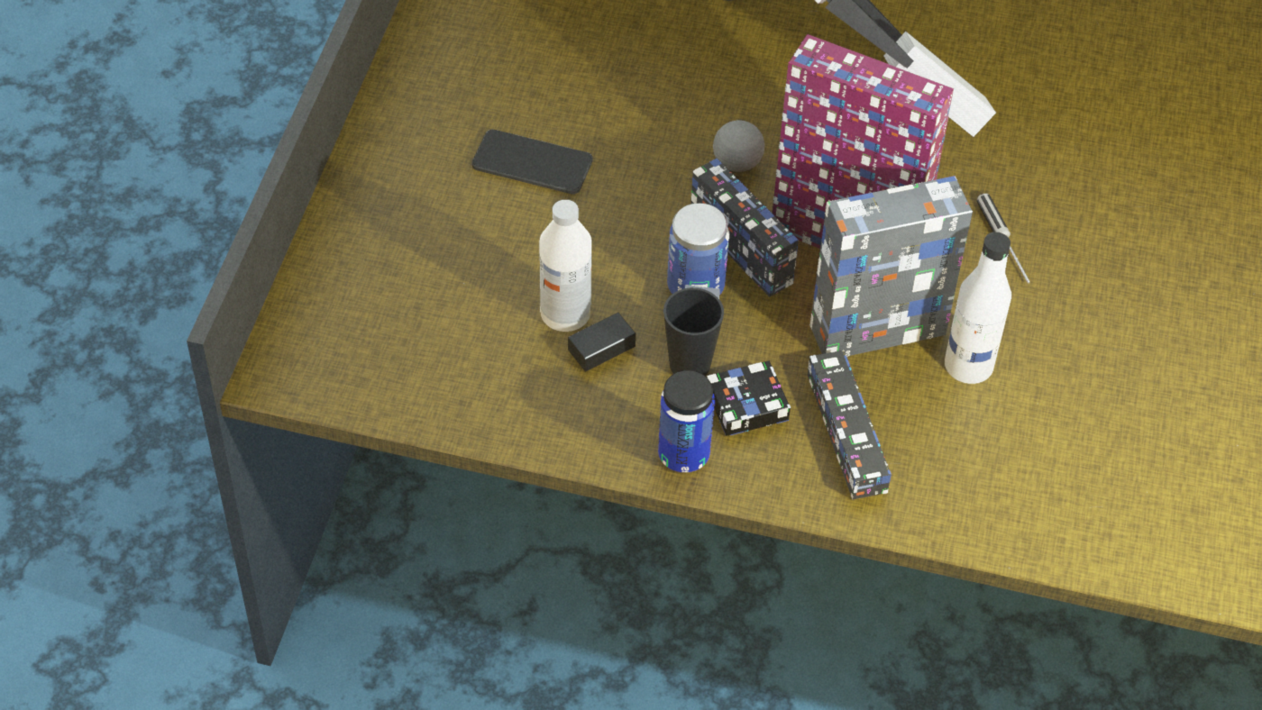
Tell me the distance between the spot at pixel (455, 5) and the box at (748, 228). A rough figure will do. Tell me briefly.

That's roughly 0.6 m.

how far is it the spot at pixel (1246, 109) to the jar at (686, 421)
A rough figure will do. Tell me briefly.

It's about 1.0 m.

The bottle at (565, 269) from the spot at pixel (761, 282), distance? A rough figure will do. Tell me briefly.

Roughly 0.3 m in a straight line.

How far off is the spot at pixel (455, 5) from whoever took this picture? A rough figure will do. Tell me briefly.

Depth: 3.1 m.

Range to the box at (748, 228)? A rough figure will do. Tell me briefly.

Looks like 2.8 m.

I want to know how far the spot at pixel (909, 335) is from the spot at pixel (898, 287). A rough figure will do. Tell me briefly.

Just about 0.1 m.

